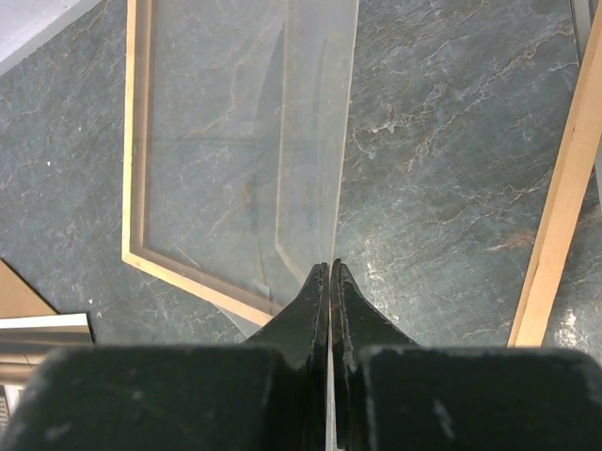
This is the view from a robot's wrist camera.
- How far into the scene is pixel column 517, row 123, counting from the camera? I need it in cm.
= 25.2
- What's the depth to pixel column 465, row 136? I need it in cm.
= 27.2
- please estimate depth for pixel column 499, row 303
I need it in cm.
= 27.4
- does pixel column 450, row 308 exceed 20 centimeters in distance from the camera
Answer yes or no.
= yes
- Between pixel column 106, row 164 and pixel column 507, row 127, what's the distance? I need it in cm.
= 45.8
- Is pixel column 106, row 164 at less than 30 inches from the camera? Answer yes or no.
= yes
